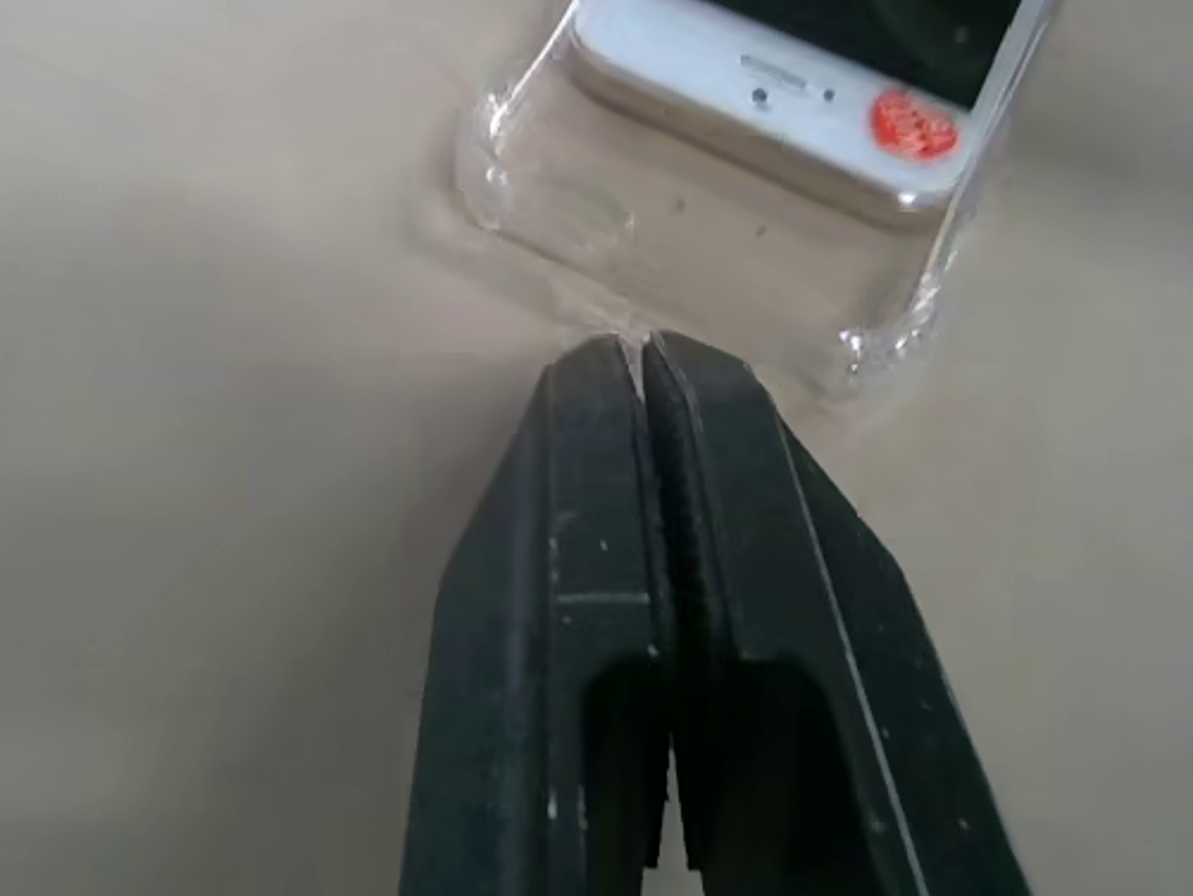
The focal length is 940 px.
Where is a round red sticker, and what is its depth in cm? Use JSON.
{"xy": [915, 129], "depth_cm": 11.5}
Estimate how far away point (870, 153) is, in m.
0.11
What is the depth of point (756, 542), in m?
0.06
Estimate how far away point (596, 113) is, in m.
0.12
